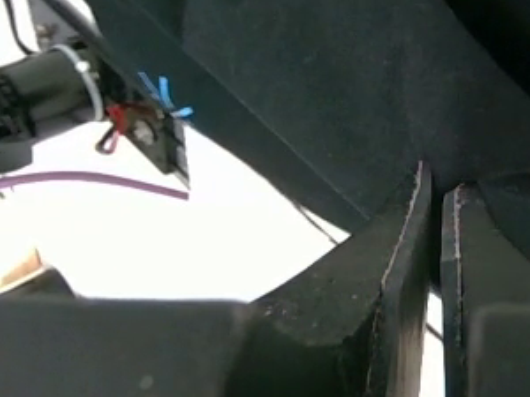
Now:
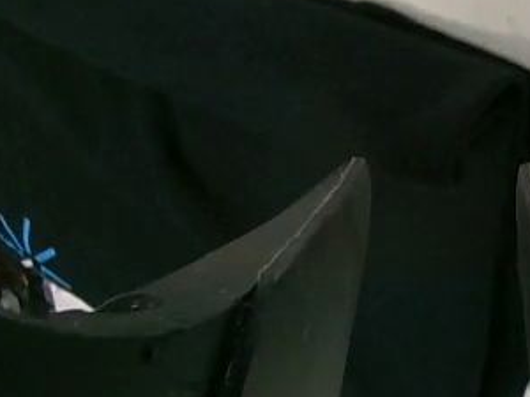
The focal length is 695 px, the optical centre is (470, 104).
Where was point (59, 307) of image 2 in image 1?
[188, 145]
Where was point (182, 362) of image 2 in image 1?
on the gripper
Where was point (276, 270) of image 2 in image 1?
on the gripper
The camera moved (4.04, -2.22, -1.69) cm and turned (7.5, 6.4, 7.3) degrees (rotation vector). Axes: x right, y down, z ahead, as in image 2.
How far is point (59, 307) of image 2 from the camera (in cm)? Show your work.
Same point in image 1: (188, 145)
Lens distortion: too large to triangulate
Depth by eye ≈ 46.3 cm
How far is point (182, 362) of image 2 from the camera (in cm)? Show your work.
Same point in image 1: it moves with the camera, so can't triangulate
Depth by eye ≈ 5.5 cm
